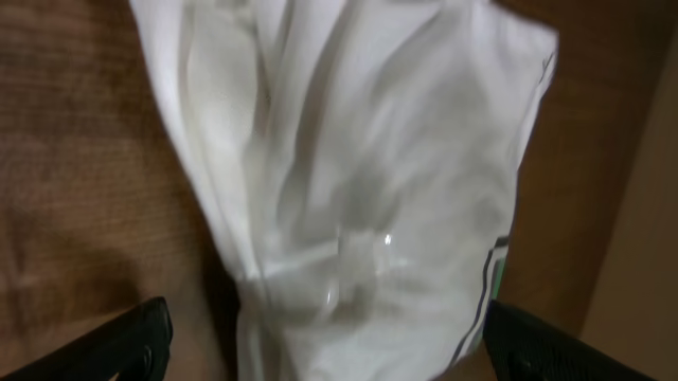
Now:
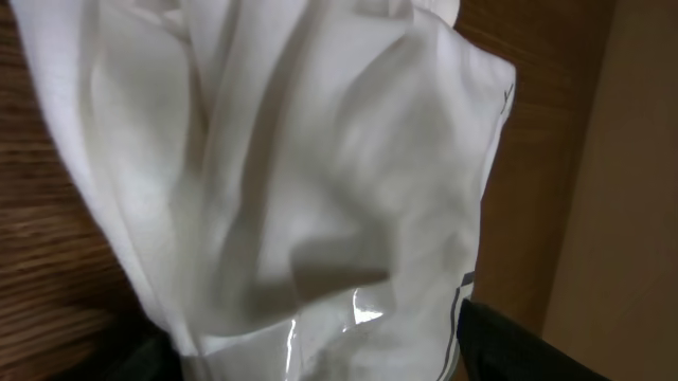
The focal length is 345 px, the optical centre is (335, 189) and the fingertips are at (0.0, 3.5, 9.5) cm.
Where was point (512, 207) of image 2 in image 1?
[555, 191]
